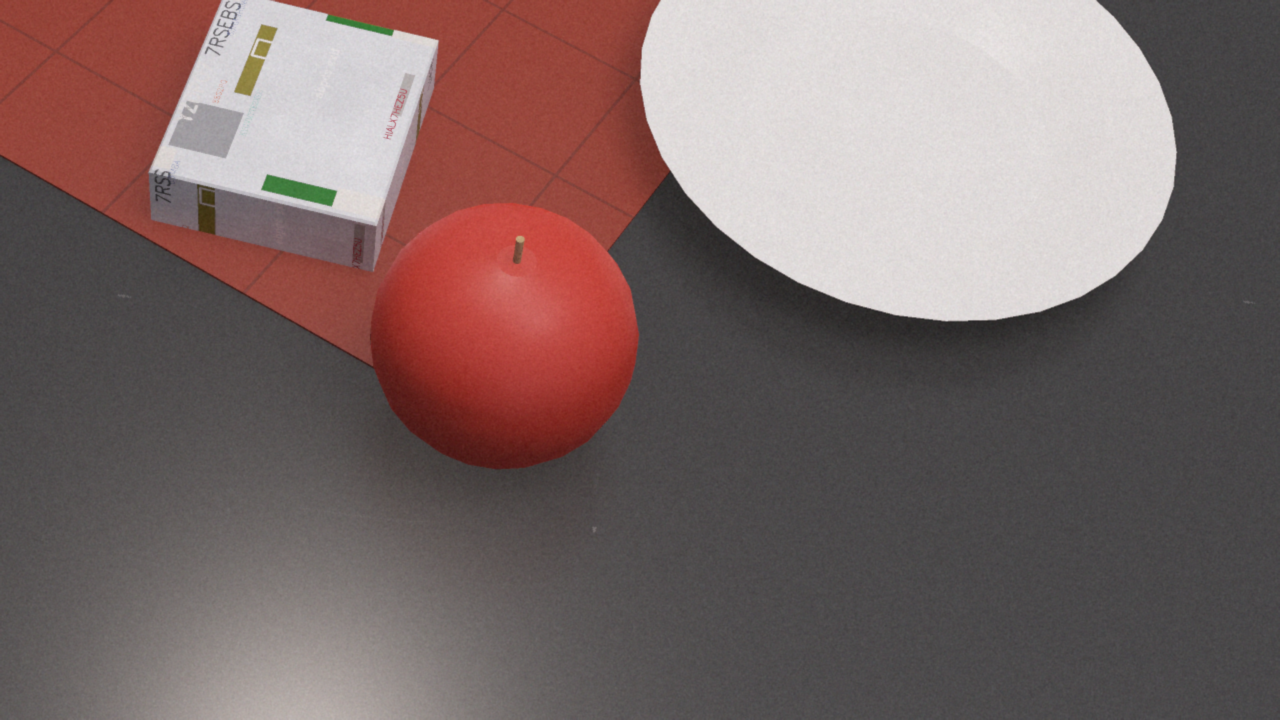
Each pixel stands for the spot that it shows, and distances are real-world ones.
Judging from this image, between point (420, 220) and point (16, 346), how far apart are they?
0.456 feet

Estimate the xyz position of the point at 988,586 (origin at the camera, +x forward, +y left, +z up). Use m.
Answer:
(0.690, -0.110, -0.071)

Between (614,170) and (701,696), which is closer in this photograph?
(701,696)

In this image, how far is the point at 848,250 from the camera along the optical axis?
74.8 centimetres

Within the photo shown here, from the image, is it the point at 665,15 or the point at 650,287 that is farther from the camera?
the point at 665,15

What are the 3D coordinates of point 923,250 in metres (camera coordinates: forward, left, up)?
(0.759, -0.098, 0.038)

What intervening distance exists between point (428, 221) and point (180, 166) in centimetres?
8.5

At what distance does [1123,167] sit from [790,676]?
0.241 meters

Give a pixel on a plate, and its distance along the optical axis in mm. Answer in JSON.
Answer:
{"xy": [916, 144], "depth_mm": 789}

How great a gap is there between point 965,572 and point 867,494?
0.131 ft

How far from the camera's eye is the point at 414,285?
64.3 centimetres

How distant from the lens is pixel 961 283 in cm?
74.2

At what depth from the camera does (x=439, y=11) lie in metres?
0.798

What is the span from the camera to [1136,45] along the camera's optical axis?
0.814 meters

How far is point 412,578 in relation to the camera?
0.662 m

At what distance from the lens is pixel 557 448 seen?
656 millimetres

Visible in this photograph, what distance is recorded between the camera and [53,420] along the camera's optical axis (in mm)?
676

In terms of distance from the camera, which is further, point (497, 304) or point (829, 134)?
point (829, 134)
